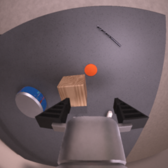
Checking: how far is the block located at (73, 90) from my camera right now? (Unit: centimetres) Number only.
16.3
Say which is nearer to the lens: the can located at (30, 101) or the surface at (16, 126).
can located at (30, 101)
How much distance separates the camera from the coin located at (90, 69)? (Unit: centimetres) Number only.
19.1
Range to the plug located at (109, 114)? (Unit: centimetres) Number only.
23.4
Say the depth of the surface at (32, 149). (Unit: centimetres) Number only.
44.9
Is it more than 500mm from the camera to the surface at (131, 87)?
no
